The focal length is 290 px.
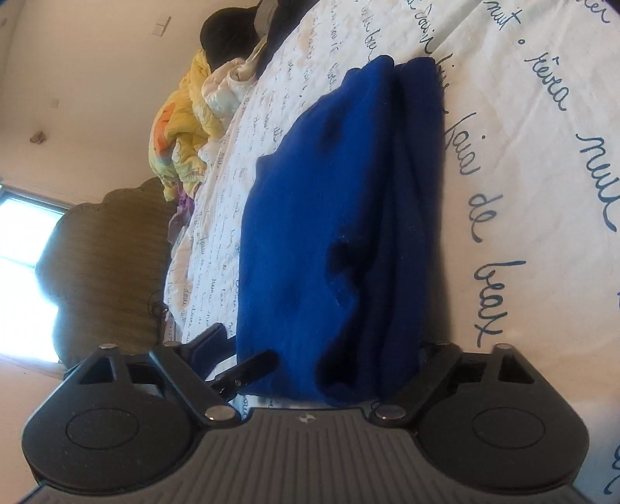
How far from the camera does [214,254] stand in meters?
0.536

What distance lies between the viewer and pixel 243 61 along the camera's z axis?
2.498 ft

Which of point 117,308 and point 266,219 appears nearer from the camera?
point 266,219

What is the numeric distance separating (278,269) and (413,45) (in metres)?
0.213

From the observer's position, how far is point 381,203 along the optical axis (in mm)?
144

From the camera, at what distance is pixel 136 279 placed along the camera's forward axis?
133.3 centimetres

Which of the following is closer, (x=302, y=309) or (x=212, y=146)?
(x=302, y=309)

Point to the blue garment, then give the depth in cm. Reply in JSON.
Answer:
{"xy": [341, 217], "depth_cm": 15.9}

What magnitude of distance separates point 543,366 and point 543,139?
9.5 centimetres

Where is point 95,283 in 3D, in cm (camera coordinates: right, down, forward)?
(-108.8, 12.2, 116.9)

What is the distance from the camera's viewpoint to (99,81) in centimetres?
146.8

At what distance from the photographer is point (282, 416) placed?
5.7 cm

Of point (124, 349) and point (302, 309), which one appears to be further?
point (124, 349)

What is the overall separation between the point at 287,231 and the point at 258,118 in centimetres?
40.6

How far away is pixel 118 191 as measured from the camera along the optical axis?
1.653 metres

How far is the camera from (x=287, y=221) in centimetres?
22.5

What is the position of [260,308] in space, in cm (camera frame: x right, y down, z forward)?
(-4.0, 3.9, 23.0)

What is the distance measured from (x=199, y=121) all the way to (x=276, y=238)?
2.886ft
